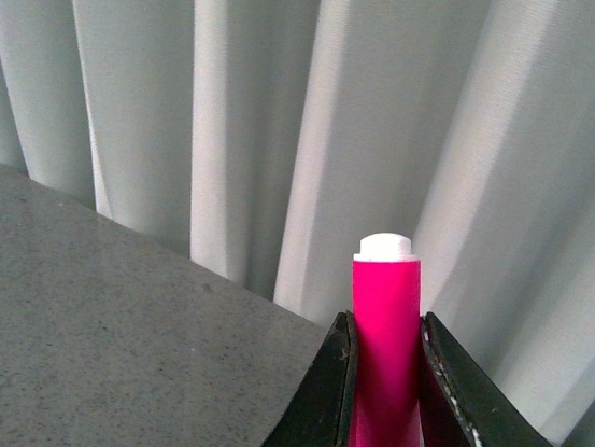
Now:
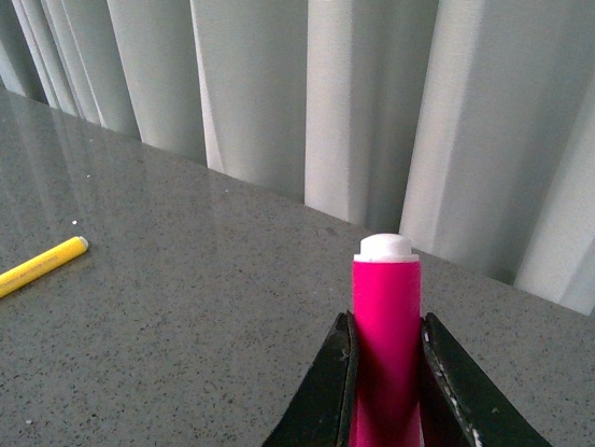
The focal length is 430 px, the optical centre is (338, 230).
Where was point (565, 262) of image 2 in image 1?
hidden
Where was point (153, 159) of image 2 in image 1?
[39, 198]
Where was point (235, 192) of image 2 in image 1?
[119, 240]
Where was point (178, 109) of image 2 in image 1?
[69, 150]
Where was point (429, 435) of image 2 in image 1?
on the gripper
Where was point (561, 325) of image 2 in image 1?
hidden
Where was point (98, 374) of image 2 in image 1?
out of view
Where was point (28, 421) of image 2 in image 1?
out of view
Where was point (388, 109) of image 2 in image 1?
[266, 180]
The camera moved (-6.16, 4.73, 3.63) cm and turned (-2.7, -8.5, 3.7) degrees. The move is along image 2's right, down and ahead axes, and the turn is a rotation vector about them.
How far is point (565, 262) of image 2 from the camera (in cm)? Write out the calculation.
Match in image 1: hidden, so can't triangulate
Estimated depth ~ 36.2 cm
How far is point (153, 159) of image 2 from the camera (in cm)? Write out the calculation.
Match in image 1: (39, 198)
Lens distortion: small
Corrected for the turn = (39, 198) rotated by (2.7, 8.5, -3.7) degrees = (123, 197)
Shift in y = 197 - 159 = 38 px
Pixels from centre = 197 - 230 = -33 px
Depth = (focal length * move down - pixels from centre * move ahead) / shift = (430 * 4.73 - (-33) * 3.63) / 38 = (2033.9 - (-119.79)) / 38 = 2153.69 / 38 = 56.7 cm
